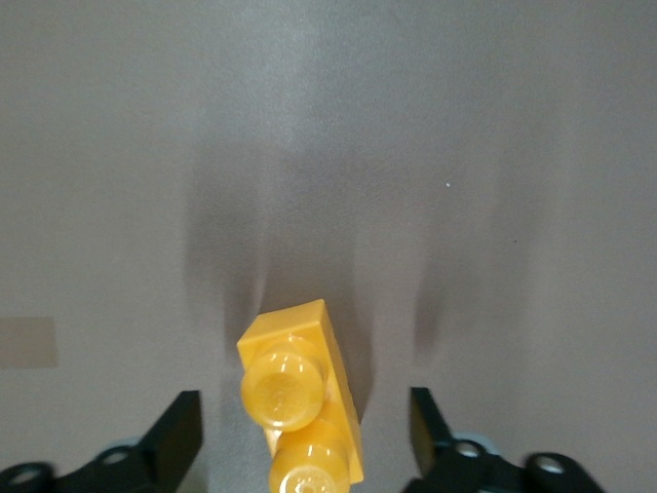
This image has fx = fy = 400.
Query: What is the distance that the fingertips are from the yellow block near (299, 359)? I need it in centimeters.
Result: 4.5
